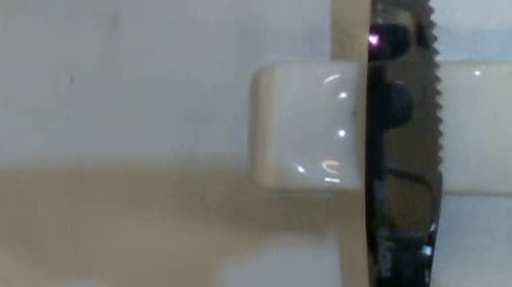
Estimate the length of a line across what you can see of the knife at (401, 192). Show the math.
Real size: about 1.7 cm
Edges: (366, 192), (440, 192)
Apparent size = 440 - 366 = 74 px
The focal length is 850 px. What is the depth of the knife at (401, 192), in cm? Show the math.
Distance = focal length * real size / apparent size = 850 * 1.7 / 74 = 19.5 cm
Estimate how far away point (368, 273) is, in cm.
22.4
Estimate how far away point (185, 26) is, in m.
0.223
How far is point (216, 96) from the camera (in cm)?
22.4
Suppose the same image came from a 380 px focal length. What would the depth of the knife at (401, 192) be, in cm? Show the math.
Distance = focal length * real size / apparent size = 380 * 1.7 / 74 = 8.7 cm
